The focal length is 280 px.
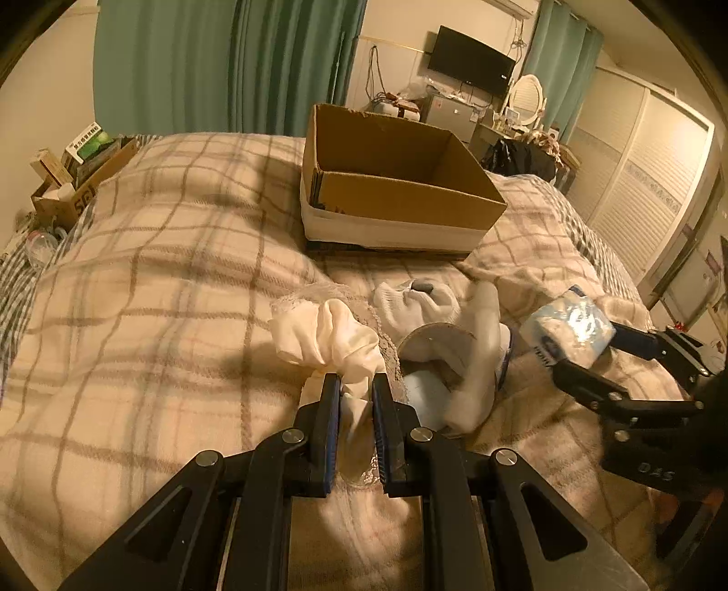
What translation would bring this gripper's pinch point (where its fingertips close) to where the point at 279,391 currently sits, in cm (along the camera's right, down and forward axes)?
(-3.7, 0.7, 0.5)

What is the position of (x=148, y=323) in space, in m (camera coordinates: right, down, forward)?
(-0.126, 0.008, 0.138)

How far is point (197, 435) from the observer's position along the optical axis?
9.7 centimetres

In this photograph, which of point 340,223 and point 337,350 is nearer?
point 337,350

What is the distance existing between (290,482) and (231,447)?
0.175 feet

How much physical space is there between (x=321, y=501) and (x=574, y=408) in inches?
7.37

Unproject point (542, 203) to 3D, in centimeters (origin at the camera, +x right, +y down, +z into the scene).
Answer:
(32.0, -18.1, 36.8)

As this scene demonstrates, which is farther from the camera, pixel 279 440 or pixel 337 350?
pixel 337 350

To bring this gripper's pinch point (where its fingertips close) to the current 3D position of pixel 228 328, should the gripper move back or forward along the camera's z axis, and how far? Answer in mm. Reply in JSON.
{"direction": "forward", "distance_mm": 26}

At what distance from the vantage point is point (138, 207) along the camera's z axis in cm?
21.0

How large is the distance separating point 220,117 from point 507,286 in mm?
2217

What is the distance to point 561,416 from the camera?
0.151 metres

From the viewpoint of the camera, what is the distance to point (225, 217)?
0.235 m

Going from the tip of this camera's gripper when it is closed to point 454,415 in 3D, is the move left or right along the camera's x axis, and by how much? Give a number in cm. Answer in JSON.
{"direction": "right", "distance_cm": 6.4}

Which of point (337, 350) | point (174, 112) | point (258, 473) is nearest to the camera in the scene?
point (258, 473)

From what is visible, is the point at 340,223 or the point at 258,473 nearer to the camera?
the point at 258,473

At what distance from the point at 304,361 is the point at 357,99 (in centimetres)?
234.0

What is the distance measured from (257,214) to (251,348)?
16.4 centimetres

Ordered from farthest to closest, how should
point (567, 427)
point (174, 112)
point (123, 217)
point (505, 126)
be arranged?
1. point (505, 126)
2. point (174, 112)
3. point (123, 217)
4. point (567, 427)

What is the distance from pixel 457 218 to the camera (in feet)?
0.907

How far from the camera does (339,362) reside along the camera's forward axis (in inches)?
4.61

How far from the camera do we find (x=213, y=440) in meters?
0.098

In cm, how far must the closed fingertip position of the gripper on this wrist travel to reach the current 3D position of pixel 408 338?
8.3

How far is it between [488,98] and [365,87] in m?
1.068

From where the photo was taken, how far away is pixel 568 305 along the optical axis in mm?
150

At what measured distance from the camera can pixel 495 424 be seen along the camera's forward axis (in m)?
0.162

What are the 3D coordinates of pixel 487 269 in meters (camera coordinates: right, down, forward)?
(0.171, -0.052, 0.323)
